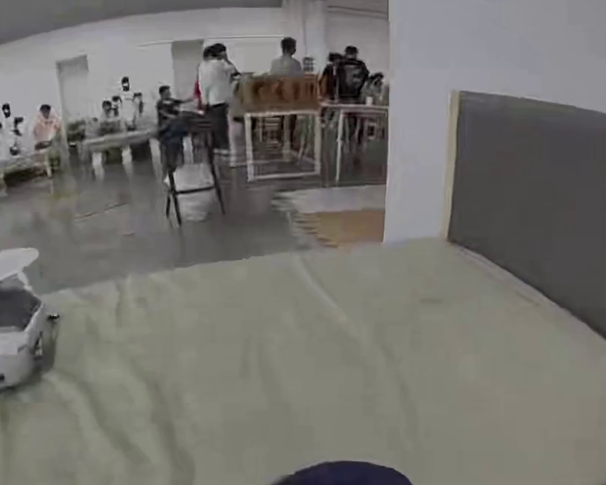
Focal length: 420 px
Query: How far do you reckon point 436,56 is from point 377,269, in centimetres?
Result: 68.6 centimetres
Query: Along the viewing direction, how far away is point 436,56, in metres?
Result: 1.125 metres
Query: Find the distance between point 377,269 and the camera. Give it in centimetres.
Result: 86.1 centimetres
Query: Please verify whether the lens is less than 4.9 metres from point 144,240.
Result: yes
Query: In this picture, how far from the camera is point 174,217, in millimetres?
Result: 3101 millimetres
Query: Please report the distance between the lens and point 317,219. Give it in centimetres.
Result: 283.4 centimetres
